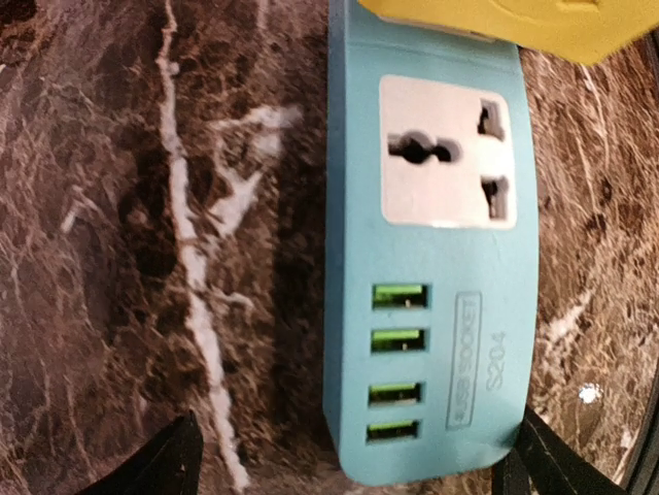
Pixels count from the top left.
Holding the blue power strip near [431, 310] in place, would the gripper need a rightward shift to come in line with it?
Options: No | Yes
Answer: Yes
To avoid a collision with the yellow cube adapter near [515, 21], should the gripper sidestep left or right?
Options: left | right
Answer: left
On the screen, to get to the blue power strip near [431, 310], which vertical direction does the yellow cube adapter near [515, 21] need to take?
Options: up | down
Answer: down
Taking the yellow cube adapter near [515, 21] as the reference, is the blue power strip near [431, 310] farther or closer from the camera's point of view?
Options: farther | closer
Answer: farther
